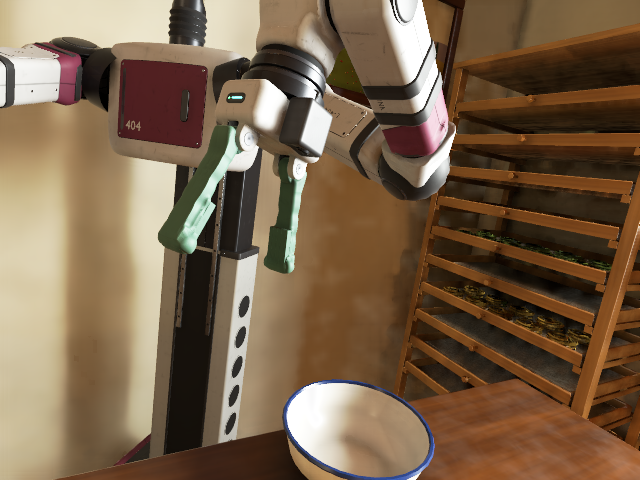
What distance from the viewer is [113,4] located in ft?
3.169

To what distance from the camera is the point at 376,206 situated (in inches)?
58.69

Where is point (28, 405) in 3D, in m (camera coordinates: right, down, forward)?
(-0.817, 0.464, 1.081)

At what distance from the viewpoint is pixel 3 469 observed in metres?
1.088

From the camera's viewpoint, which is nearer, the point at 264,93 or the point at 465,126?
the point at 264,93

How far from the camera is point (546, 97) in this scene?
1.081 metres

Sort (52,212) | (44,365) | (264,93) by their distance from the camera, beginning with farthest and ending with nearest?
1. (44,365)
2. (52,212)
3. (264,93)

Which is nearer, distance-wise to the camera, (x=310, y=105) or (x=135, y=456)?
(x=310, y=105)

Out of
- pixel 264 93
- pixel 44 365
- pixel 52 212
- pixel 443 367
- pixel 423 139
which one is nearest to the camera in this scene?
pixel 264 93

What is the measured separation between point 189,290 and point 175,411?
12.87 inches

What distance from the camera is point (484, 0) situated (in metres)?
1.509

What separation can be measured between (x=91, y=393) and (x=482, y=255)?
148.3cm

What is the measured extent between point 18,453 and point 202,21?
4.122ft

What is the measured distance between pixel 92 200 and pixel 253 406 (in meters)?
0.903

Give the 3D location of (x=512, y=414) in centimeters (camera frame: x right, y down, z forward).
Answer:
(30.7, 27.8, 61.5)

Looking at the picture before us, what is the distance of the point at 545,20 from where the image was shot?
1.543 metres

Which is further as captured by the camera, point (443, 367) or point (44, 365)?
point (443, 367)

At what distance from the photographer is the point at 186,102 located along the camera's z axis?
0.660 metres

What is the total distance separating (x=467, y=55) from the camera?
153.2cm

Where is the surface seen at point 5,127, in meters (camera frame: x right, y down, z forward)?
(-0.751, -0.269, 0.922)

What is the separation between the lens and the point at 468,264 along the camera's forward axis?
1.510 m

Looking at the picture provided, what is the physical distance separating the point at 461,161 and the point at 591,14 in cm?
66.1

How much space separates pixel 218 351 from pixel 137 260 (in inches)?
16.27
